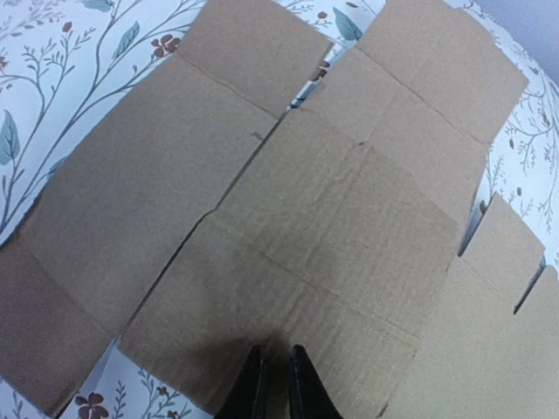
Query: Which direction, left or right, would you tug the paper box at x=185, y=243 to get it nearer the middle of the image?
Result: right
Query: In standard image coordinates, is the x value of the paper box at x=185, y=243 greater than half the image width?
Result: no
